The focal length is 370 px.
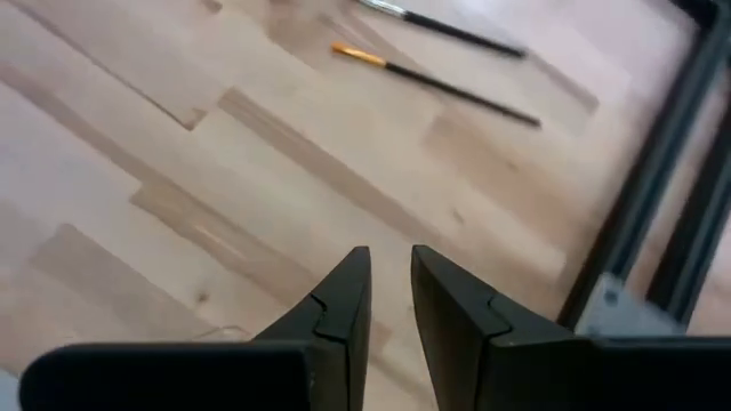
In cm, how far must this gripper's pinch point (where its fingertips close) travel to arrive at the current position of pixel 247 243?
15.3

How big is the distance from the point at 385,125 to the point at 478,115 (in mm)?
73

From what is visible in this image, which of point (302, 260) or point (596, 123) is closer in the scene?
point (302, 260)

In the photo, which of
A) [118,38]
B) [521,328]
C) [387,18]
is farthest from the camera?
[387,18]

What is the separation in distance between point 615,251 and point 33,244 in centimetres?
37.6

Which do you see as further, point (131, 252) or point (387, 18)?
point (387, 18)

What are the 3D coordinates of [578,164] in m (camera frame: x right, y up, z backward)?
(0.166, 0.032, -0.287)

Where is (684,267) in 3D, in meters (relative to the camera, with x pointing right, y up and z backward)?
(0.231, -0.044, -0.265)

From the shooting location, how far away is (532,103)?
29.1cm

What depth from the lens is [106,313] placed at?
0.709 ft

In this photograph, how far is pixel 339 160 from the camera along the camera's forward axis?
257mm

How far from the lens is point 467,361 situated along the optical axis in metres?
0.066

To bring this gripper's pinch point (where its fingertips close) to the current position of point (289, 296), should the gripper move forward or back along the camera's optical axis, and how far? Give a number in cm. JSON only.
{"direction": "forward", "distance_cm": 12.5}

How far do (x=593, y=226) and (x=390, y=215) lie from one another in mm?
158

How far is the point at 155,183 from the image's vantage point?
234mm

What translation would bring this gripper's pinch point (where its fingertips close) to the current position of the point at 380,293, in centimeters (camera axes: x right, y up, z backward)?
(0.0, -3.9, -13.5)

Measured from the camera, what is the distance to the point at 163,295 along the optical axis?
0.731 ft

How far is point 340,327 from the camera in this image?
62 millimetres

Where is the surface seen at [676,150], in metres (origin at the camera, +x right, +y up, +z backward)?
(0.250, 0.045, -0.294)

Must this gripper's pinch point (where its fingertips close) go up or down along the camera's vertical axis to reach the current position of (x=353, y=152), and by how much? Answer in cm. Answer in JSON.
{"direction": "up", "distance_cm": 5.6}

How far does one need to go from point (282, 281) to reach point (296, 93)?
0.130 metres

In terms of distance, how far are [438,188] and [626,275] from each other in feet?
0.484

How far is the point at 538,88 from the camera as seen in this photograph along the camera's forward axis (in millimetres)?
295

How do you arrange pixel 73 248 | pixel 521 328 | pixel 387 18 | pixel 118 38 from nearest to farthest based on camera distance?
pixel 521 328
pixel 73 248
pixel 118 38
pixel 387 18

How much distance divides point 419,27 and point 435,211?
5.72 inches

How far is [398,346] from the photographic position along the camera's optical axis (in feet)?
0.785
